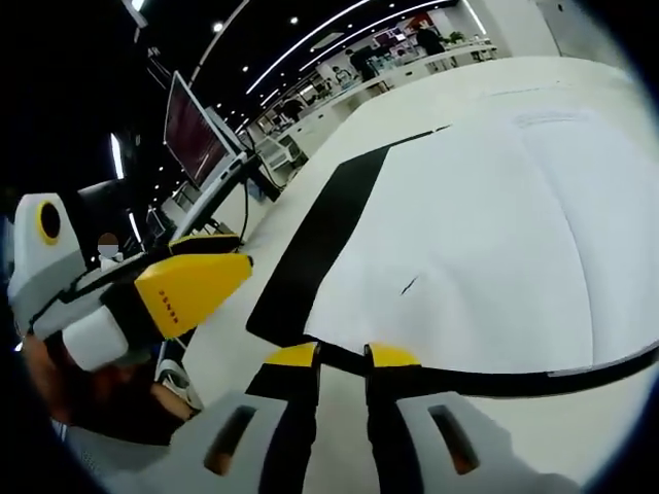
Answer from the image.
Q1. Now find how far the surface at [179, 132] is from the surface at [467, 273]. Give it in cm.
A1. 60.5 cm

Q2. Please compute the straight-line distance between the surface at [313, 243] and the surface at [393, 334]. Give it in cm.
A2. 15.6 cm

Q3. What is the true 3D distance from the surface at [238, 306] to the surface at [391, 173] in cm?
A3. 26.3 cm

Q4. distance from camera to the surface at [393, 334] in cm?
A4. 11.9 cm

